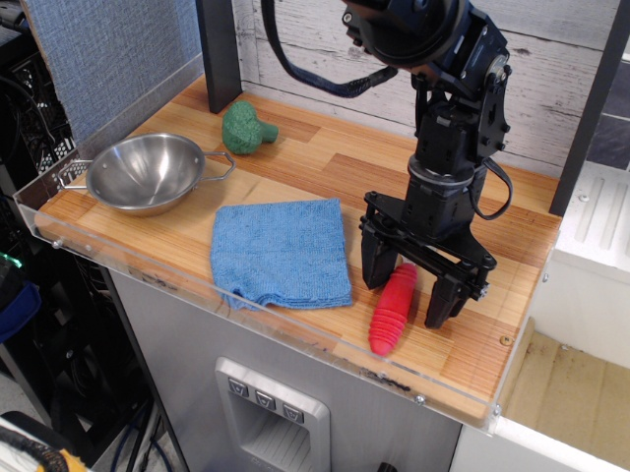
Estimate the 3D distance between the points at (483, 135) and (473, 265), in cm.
7.9
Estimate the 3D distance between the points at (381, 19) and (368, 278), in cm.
22.1
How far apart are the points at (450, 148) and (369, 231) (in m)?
0.09
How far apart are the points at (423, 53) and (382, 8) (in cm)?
3.7
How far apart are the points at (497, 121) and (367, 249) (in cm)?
12.6
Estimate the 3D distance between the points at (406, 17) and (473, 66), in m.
0.07
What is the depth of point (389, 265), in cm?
43.6
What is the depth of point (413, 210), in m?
0.38
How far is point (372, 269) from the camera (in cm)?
42.3
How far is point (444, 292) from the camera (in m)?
0.38
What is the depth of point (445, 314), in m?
0.39
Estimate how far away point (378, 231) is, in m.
0.41
